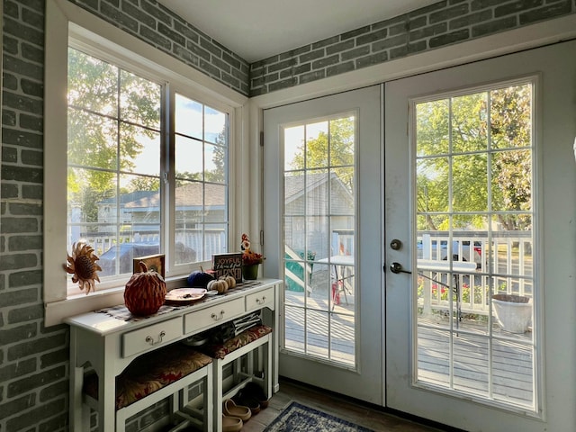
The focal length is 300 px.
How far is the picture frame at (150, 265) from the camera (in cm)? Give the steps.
Opposite edges: (132, 266), (165, 266)
Real size parallel to the image plane ~ 18.3 cm
Size in pixels = 165 - 132 = 33 px
Distance from the camera = focal length * real size / size in pixels = 300 * 18.3 / 33 = 166.4 cm
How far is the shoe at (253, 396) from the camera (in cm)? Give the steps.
Opposite edges: (248, 382), (263, 409)
Real size parallel to the image plane ~ 22.0 cm
Size in pixels = sqrt((263 - 248)**2 + (409 - 382)**2) = 31 px
Distance from the camera = focal length * real size / size in pixels = 300 * 22.0 / 31 = 212.9 cm
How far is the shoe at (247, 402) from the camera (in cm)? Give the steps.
Opposite edges: (236, 393), (260, 410)
Real size parallel to the image plane ~ 20.8 cm
Size in pixels = sqrt((260 - 236)**2 + (410 - 393)**2) = 29 px
Distance from the camera = focal length * real size / size in pixels = 300 * 20.8 / 29 = 215.2 cm
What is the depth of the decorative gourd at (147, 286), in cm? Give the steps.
Opposite edges: (159, 273), (131, 314)
Real size parallel to the image plane ~ 23.4 cm
Size in pixels = sqrt((159 - 131)**2 + (314 - 273)**2) = 50 px
Distance from the camera = focal length * real size / size in pixels = 300 * 23.4 / 50 = 140.4 cm
